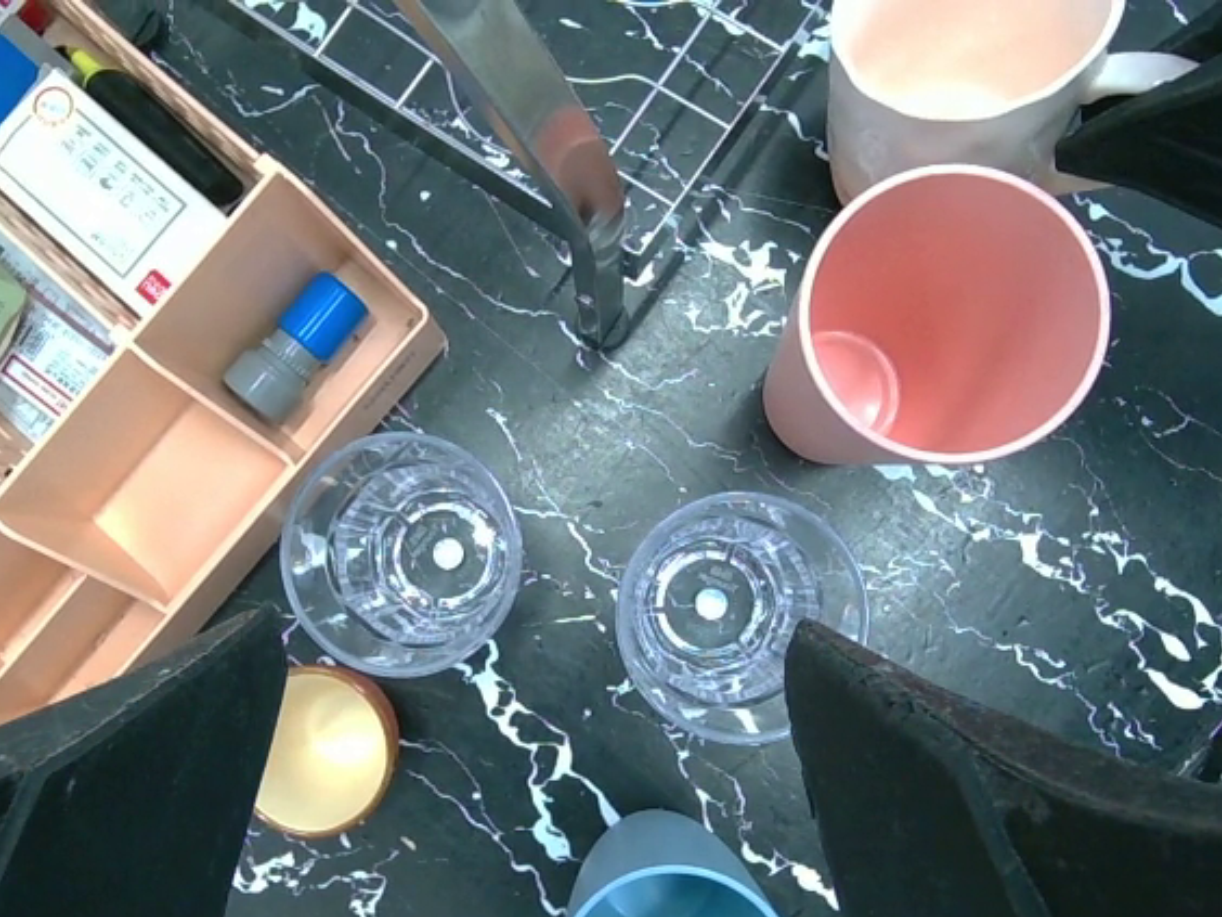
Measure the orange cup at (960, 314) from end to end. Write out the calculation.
Real size ≈ 8.9 cm
Endpoints: (791, 314), (1108, 314)
Apparent size = 1108 - 791 = 317 px
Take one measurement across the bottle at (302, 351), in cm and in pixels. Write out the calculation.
Real size ≈ 2.4 cm
Endpoints: (277, 327), (319, 367)
Apparent size = √((319 - 277)² + (367 - 327)²) = 58 px
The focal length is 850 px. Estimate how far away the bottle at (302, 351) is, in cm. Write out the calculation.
Depth = focal length × real size / apparent size = 850 × 2.4 / 58 = 35.2 cm
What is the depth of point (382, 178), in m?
0.39
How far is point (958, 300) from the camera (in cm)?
29.7
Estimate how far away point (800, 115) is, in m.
0.37
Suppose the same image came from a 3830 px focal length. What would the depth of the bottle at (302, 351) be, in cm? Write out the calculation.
Depth = focal length × real size / apparent size = 3830 × 2.4 / 58 = 158.5 cm
